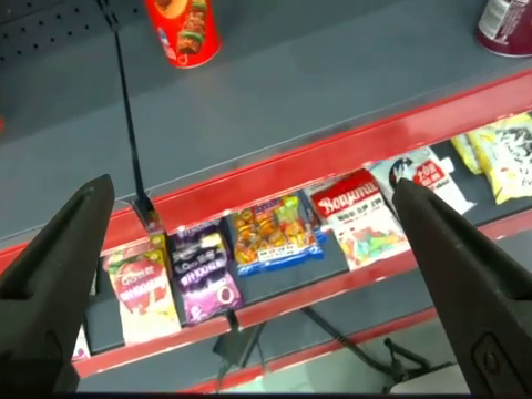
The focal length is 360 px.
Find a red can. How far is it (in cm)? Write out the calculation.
Position in the image: (181, 17)
Edge pixels: (158, 36), (214, 21)
Size in pixels = √((214 - 158)² + (36 - 21)²) = 58 px
Physical size ≈ 6.1 cm
Distance = focal length · physical size / size in pixels = 360 · 6.1 / 58 = 37.9 cm
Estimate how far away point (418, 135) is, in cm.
32.7
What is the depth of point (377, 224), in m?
0.668
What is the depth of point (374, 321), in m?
0.976
